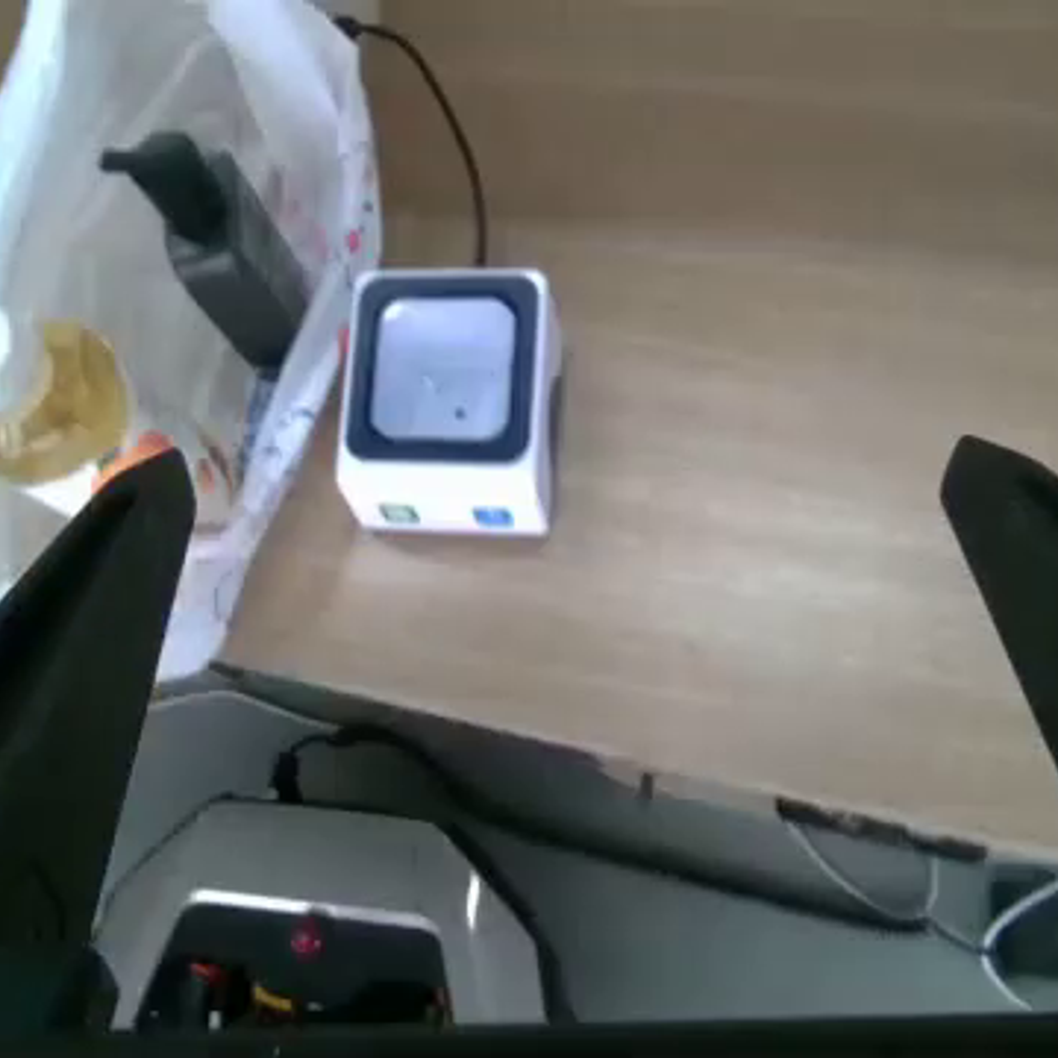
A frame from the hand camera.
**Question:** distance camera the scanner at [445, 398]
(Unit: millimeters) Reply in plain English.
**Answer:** From the lens, the scanner at [445, 398] is about 436 mm away.

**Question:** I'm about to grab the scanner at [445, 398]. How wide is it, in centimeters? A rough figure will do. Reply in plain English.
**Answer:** In reality, the scanner at [445, 398] is 10 cm wide.

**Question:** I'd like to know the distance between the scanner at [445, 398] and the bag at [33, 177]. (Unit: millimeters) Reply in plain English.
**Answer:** From the scanner at [445, 398] to the bag at [33, 177] it is 207 mm.

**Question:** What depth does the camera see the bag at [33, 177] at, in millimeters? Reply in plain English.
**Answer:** Seen from the camera, the bag at [33, 177] lies at a depth of 425 mm.

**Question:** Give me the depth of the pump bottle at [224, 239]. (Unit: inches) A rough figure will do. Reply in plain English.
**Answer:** The estimated depth of the pump bottle at [224, 239] from the camera is 17 in.

